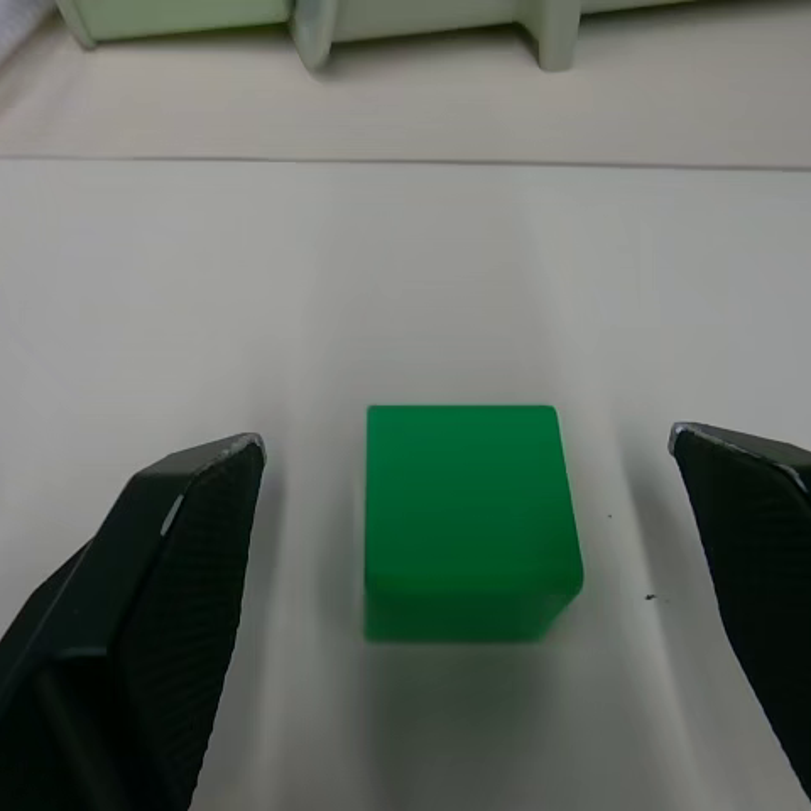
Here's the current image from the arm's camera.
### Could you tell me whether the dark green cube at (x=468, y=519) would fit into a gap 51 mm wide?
Yes

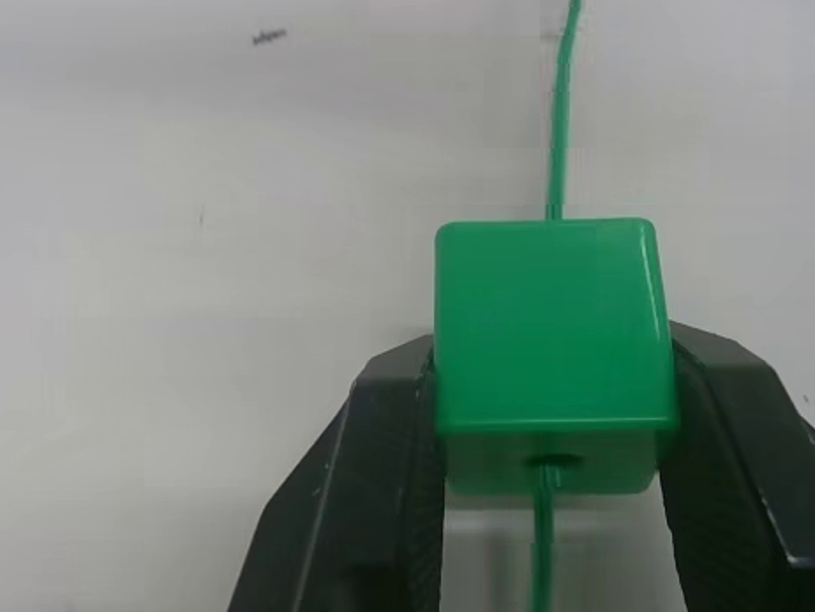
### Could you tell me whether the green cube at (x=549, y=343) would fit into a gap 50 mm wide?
Yes

